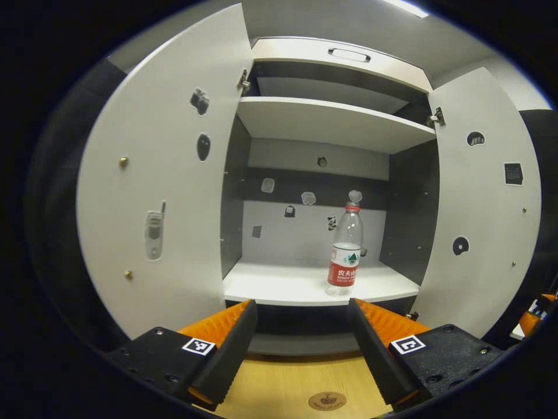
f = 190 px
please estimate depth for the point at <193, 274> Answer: 0.219 m
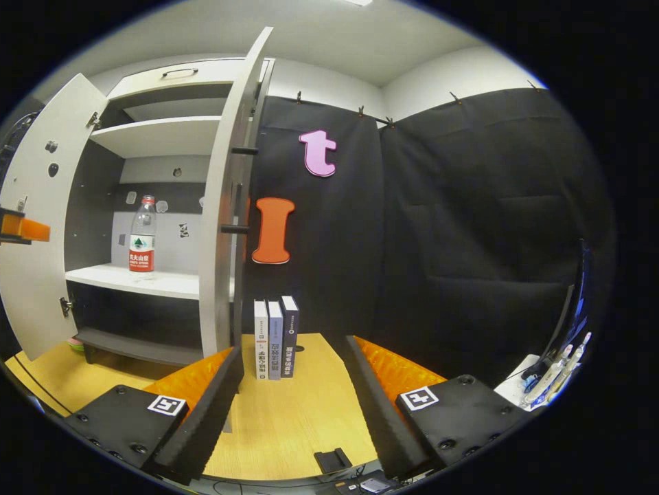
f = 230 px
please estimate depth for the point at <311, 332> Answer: 1.015 m
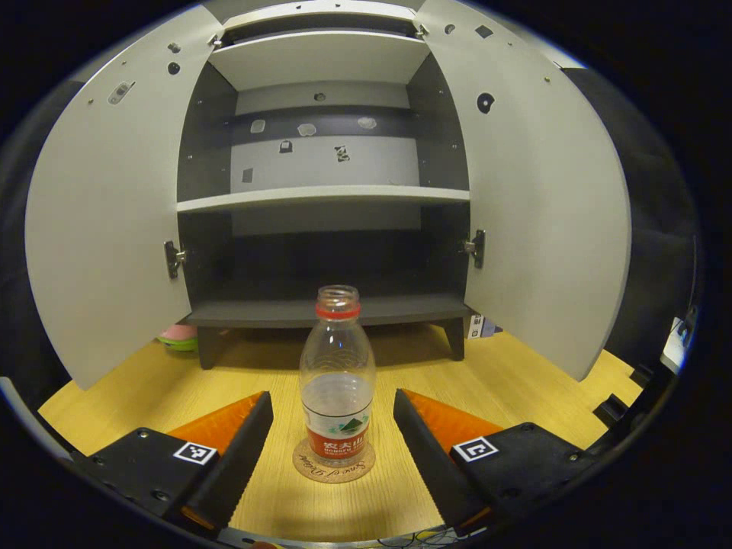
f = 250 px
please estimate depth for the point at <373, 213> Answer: 0.576 m
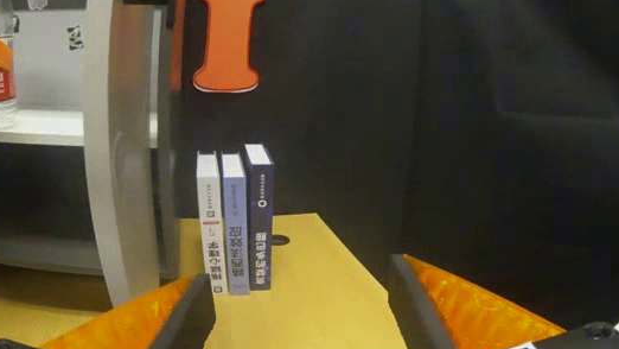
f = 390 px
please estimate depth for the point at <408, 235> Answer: 1.265 m
